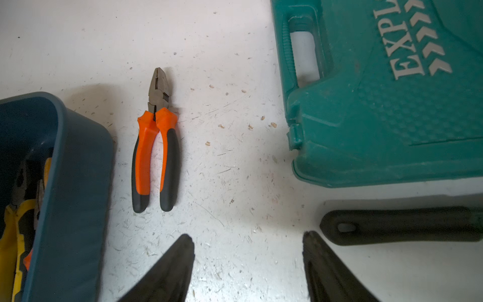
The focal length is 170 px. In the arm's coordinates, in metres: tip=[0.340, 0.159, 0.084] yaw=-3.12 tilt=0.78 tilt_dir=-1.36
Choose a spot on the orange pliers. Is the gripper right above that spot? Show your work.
Orange pliers: pixel (158, 120)
Where the gripper would land: (264, 228)
Gap right in the image ≈ -0.115 m
Gap up in the image ≈ 0.107 m
Image right, in the arm's axes = (cos(yaw), sin(yaw)) = (cos(-3.12), sin(-3.12)) = (-1.000, -0.022)
Image up, in the arm's axes = (-sin(yaw), cos(yaw)) = (0.022, -1.000)
Move = gap right × image right + gap up × image up = -0.115 × (-1.000, -0.022) + 0.107 × (0.022, -1.000) = (0.117, -0.104) m
Target = tip + move = (0.340, 0.159) + (0.117, -0.104) = (0.457, 0.055) m
Length of the move = √(0.117² + (-0.104)²) = 0.157 m
Lined up (within 0.02 m)? 0.157 ≥ 0.02, so no
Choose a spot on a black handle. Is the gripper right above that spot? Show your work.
Black handle: pixel (349, 228)
Where the gripper would land: (264, 228)
Gap right in the image ≈ 0.075 m
Gap up in the image ≈ 0.003 m
Image right, in the arm's axes = (cos(yaw), sin(yaw)) = (cos(-3.12), sin(-3.12)) = (-1.000, -0.022)
Image up, in the arm's axes = (-sin(yaw), cos(yaw)) = (0.022, -1.000)
Move = gap right × image right + gap up × image up = 0.075 × (-1.000, -0.022) + 0.003 × (0.022, -1.000) = (-0.075, -0.005) m
Target = tip + move = (0.340, 0.159) + (-0.075, -0.005) = (0.265, 0.154) m
Length of the move = √((-0.075)² + (-0.005)²) = 0.075 m
Lined up (within 0.02 m)? 0.075 ≥ 0.02, so no
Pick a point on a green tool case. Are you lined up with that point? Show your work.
Green tool case: pixel (386, 122)
Where the gripper would land: (264, 228)
Gap right in the image ≈ 0.093 m
Gap up in the image ≈ 0.073 m
Image right, in the arm's axes = (cos(yaw), sin(yaw)) = (cos(-3.12), sin(-3.12)) = (-1.000, -0.022)
Image up, in the arm's axes = (-sin(yaw), cos(yaw)) = (0.022, -1.000)
Move = gap right × image right + gap up × image up = 0.093 × (-1.000, -0.022) + 0.073 × (0.022, -1.000) = (-0.091, -0.075) m
Target = tip + move = (0.340, 0.159) + (-0.091, -0.075) = (0.249, 0.084) m
Length of the move = √((-0.091)² + (-0.075)²) = 0.118 m
Lined up (within 0.02 m)? 0.118 ≥ 0.02, so no
